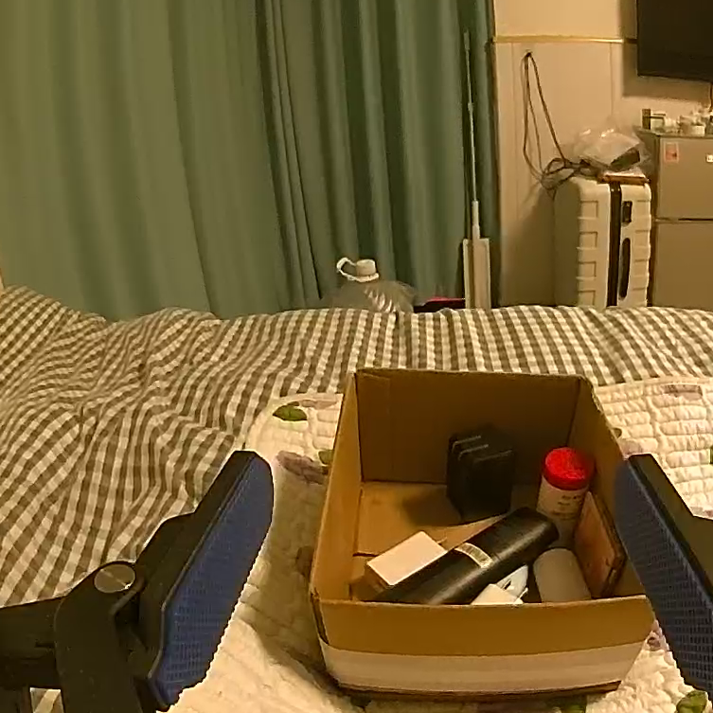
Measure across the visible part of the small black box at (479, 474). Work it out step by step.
True size ≈ 5.4 cm
Edges: (446, 474), (517, 474)
Apparent size = 517 - 446 = 71 px
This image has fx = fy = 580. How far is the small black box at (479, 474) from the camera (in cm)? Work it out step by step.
Depth = focal length × true size / apparent size = 580 × 5.4 / 71 = 44.1 cm
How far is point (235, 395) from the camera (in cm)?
53.1
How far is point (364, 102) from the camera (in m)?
2.184
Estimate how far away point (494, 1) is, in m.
2.021
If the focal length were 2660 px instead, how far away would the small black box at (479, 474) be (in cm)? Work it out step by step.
Depth = focal length × true size / apparent size = 2660 × 5.4 / 71 = 202.3 cm
